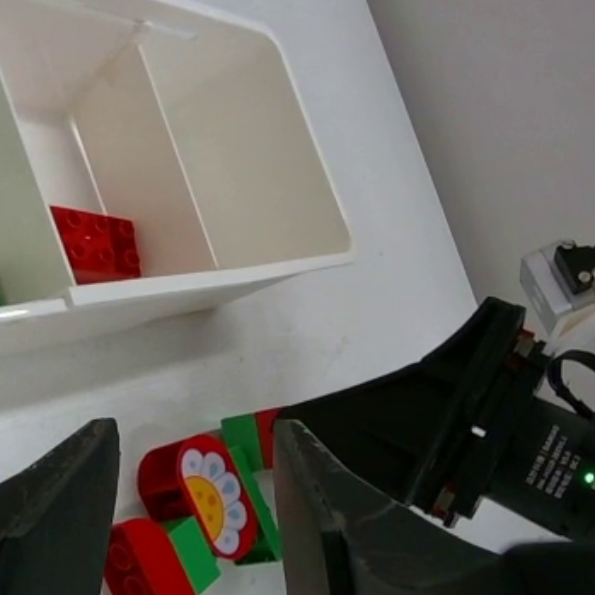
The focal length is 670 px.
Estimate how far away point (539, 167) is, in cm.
70.3
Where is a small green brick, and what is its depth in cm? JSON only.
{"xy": [239, 435], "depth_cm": 35.7}
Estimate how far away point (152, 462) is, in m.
0.329
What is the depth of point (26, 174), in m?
0.257
